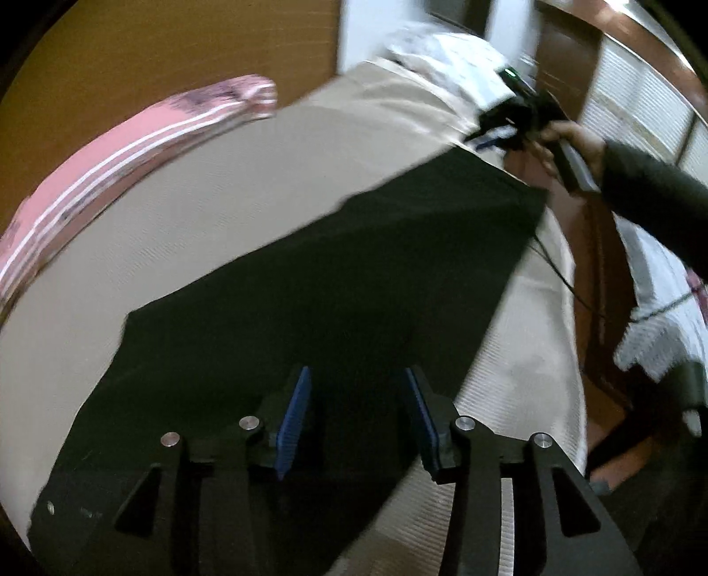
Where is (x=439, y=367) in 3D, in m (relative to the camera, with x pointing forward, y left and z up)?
(0.185, -0.059, -0.049)

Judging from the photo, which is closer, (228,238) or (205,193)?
(228,238)

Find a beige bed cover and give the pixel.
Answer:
(186, 212)

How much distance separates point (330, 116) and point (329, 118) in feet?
0.037

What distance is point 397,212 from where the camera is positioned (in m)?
0.277

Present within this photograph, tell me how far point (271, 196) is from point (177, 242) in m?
0.126

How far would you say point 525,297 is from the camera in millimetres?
235

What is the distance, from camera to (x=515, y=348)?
0.201m

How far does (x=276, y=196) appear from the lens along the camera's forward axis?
0.997ft

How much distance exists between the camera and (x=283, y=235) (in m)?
0.264

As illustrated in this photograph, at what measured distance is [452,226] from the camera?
0.879ft

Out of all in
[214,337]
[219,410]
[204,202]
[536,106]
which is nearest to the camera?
[219,410]

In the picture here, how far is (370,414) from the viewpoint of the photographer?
0.164 meters

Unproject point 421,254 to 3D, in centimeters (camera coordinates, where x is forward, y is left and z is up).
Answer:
(24.2, -5.9, 4.1)

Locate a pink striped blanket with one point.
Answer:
(115, 146)

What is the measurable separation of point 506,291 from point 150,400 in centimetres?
31.4

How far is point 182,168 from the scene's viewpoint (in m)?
0.345

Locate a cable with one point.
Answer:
(559, 274)

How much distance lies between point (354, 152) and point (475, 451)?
418 mm

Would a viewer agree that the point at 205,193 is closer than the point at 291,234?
No
